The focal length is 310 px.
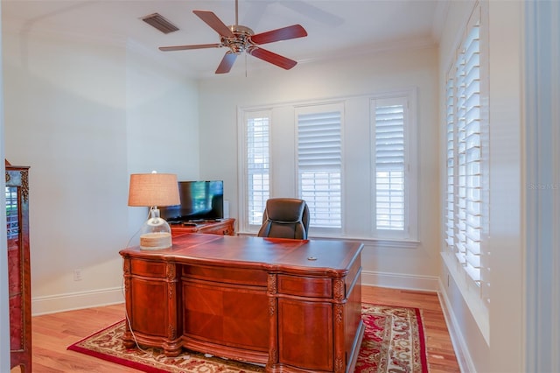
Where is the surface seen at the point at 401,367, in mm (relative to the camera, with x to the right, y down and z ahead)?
(864, 1289, 2217)

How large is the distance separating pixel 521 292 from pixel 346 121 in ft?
12.2

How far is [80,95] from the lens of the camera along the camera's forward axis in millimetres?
3373

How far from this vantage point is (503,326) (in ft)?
1.96

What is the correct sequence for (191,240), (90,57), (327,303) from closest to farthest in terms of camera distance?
(327,303) < (191,240) < (90,57)

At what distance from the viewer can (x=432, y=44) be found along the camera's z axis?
3615mm

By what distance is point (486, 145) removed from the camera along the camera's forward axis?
1580 mm

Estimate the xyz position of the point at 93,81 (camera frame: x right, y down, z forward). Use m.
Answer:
(-2.06, -1.16, 3.43)

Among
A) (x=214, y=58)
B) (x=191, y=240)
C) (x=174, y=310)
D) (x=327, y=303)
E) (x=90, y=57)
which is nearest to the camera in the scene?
(x=327, y=303)

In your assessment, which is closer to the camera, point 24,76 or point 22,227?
point 22,227

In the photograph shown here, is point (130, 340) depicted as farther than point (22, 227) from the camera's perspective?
Yes

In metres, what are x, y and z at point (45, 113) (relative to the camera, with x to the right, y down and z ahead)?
(-2.42, -0.75, 3.21)

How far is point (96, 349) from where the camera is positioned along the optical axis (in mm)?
2486

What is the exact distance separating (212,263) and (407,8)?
9.61ft

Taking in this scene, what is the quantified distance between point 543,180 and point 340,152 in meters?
3.67

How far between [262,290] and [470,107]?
177cm

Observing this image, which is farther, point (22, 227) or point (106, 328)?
point (106, 328)

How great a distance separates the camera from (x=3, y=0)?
287 cm

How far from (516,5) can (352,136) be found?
357 centimetres

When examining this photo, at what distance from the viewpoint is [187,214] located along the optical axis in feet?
13.5

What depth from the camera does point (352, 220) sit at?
4.04 metres

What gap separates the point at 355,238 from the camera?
401 centimetres

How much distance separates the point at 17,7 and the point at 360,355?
4274 millimetres
